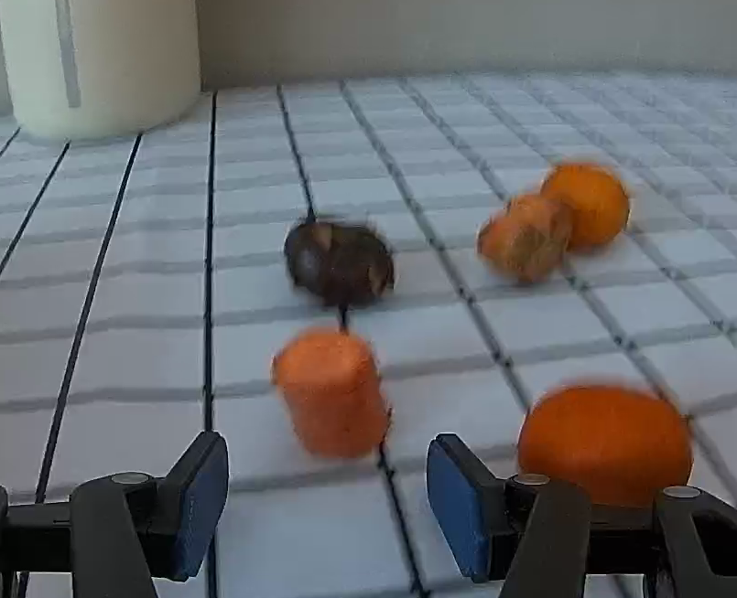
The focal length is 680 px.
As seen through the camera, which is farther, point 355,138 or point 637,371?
point 355,138

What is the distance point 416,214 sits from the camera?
0.31 metres

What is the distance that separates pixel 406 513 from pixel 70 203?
24.8cm

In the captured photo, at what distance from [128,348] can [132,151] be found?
0.20 metres

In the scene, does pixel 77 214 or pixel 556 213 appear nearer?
pixel 556 213

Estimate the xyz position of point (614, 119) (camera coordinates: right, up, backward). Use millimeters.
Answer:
(172, 124, -444)

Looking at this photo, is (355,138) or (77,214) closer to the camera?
(77,214)

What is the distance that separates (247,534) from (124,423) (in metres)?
0.06

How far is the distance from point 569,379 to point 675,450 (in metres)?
0.07

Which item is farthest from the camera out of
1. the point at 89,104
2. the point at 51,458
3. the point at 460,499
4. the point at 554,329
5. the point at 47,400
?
the point at 89,104

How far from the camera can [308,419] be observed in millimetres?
177

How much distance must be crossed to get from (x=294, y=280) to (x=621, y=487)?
135mm

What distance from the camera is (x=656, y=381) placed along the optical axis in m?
0.21

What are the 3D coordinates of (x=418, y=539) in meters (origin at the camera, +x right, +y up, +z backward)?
(0.013, -0.059, -0.160)

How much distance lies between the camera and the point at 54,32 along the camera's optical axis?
13.82 inches

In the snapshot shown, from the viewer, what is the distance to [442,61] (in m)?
0.53

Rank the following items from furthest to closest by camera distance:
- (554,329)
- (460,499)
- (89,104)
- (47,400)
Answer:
1. (89,104)
2. (554,329)
3. (47,400)
4. (460,499)

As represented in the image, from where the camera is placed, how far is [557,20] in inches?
20.90

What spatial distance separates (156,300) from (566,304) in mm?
153

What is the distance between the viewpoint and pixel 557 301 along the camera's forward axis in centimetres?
25.0

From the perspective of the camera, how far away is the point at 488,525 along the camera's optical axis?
0.329ft

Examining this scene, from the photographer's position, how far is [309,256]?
23.4 cm

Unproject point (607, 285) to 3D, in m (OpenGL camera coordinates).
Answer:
(0.095, 0.005, -0.261)
